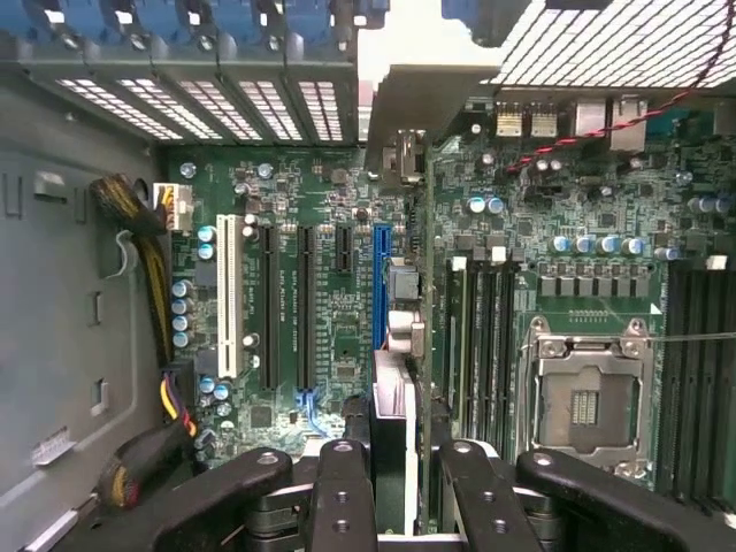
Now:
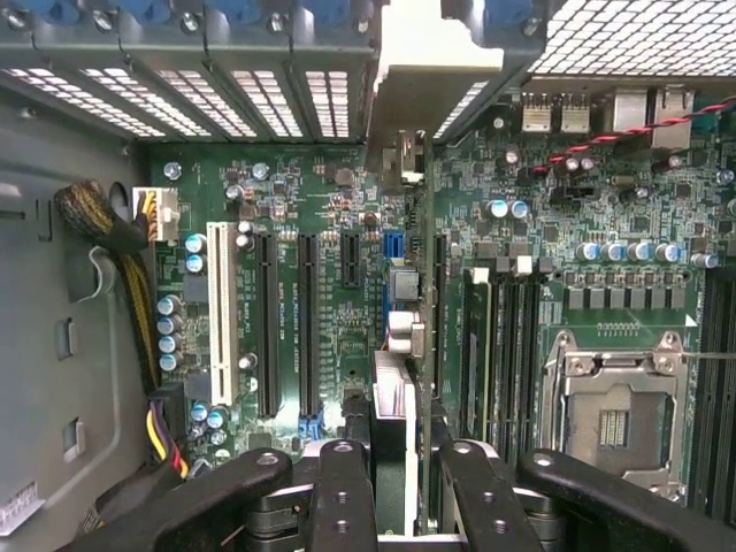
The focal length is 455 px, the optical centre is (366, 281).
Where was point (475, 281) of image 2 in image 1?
[454, 268]
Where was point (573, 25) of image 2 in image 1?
[525, 44]
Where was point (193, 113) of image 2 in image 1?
[207, 118]
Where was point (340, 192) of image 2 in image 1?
[336, 190]
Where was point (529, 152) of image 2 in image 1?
[505, 154]
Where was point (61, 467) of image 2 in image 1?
[88, 419]
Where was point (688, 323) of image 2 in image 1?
[653, 311]
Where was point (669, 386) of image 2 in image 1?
[636, 369]
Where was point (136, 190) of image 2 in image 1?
[156, 185]
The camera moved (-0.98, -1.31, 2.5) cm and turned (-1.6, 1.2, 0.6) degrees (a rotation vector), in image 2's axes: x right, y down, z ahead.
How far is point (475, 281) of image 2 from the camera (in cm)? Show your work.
Match in image 1: (454, 268)
Lens distortion: small
Without the rotation = (454, 268) rotated by (1.6, -1.2, -0.6) degrees = (444, 254)
Shift in x = 444 − 475 = -31 px
Pixels from centre = 444 − 366 = 78 px
Depth = (focal length × move right − pixels from centre × move ahead) ÷ shift = (455 × (-0.98) − 78 × 2.5) ÷ (-31) = (-445.9 − 195) ÷ (-31) = -640.9 ÷ (-31) = 20.7 cm
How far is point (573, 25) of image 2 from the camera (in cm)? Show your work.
Match in image 1: (525, 44)
Lens distortion: small
Without the rotation = (525, 44) rotated by (1.6, -1.2, -0.6) degrees = (514, 28)
Shift in x = 514 − 573 = -59 px
Pixels from centre = 514 − 366 = 148 px
Depth = (focal length × move right − pixels from centre × move ahead) ÷ shift = (455 × (-0.98) − 148 × 2.5) ÷ (-59) = (-445.9 − 370) ÷ (-59) = -815.9 ÷ (-59) = 13.8 cm
